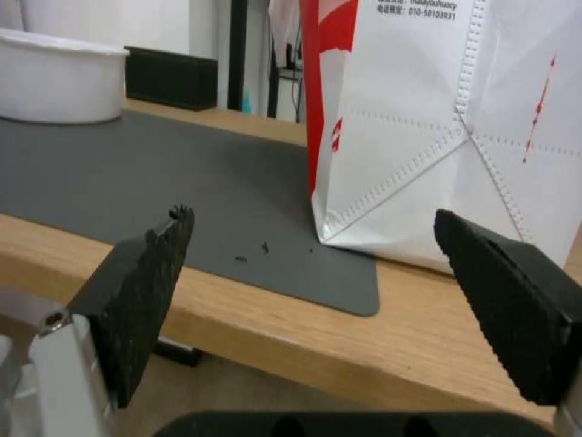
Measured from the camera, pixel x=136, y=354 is 80 mm away.
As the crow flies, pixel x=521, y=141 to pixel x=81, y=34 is 1114 mm.
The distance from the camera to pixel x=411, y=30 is 226 mm.
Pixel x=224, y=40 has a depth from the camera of 1013 mm.
